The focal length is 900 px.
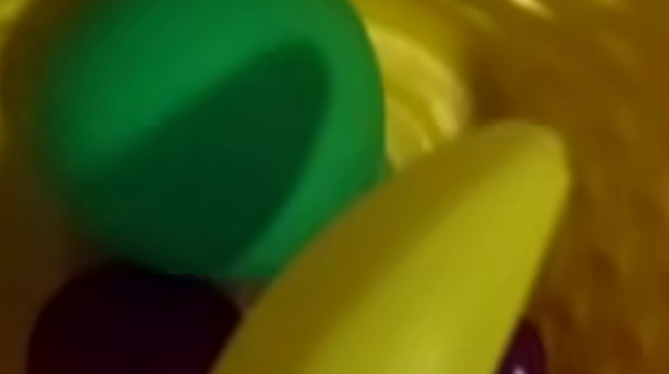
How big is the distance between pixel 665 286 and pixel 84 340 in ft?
0.399

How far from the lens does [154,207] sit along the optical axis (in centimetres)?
15.4

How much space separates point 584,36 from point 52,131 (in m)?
0.103

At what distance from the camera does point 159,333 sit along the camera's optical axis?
16.9 centimetres

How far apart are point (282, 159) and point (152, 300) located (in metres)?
0.041

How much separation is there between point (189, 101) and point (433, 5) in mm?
66

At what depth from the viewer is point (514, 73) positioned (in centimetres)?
19.4

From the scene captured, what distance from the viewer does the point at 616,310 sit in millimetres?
194

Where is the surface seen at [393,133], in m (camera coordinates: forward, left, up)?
(0.202, -0.013, 0.012)

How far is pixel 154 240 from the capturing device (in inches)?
6.22

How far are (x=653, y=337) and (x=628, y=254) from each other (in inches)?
0.75

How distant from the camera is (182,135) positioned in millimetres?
150

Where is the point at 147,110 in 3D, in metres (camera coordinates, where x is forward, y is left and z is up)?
(0.149, 0.031, 0.013)

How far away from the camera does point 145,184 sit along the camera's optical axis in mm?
152

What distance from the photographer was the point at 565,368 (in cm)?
20.6

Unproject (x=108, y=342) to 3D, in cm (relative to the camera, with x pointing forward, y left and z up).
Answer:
(17.0, 4.4, -3.0)

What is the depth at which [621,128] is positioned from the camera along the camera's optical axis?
0.181 m
